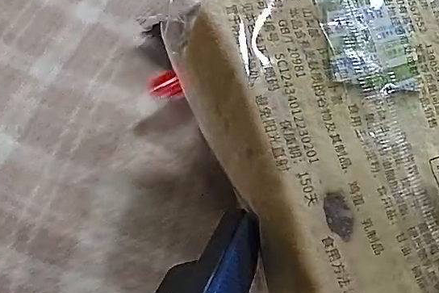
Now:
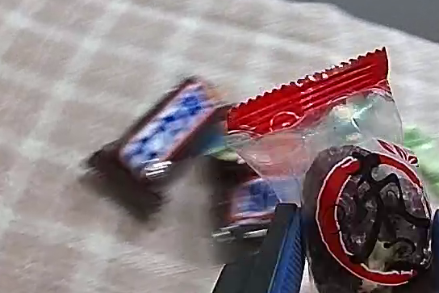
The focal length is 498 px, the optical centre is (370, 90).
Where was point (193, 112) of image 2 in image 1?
hidden
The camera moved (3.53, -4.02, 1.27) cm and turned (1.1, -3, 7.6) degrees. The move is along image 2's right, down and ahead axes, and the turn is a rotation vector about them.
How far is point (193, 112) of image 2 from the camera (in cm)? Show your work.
Match in image 1: hidden, so can't triangulate
Depth: about 21.6 cm
